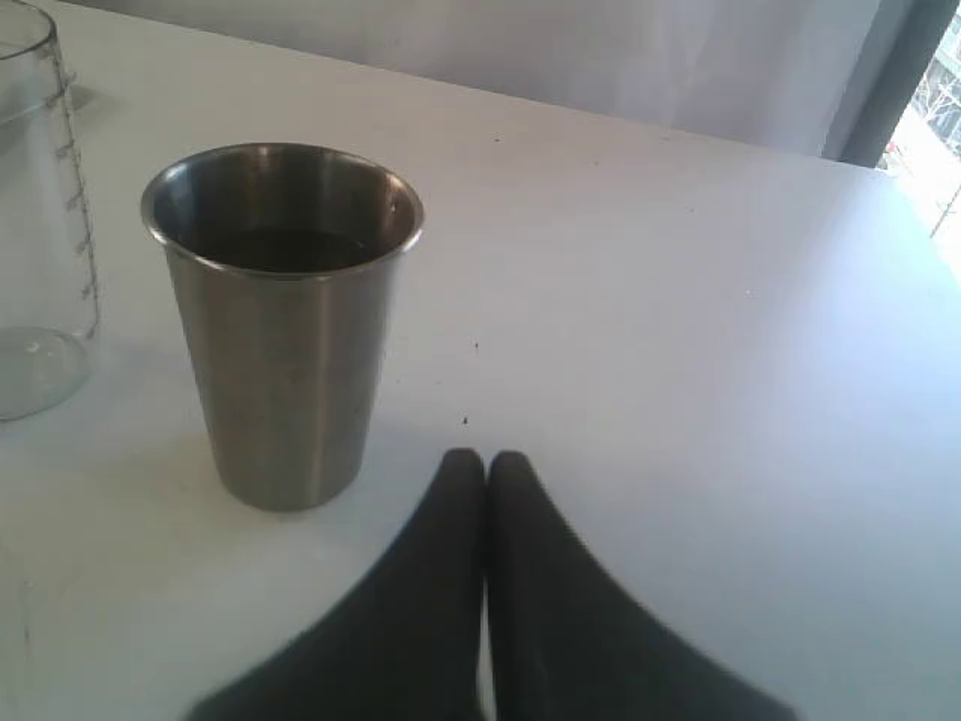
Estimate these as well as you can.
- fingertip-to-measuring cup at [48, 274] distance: 0.25m.
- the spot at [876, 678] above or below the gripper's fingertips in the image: Below.
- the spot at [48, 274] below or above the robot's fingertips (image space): Above.
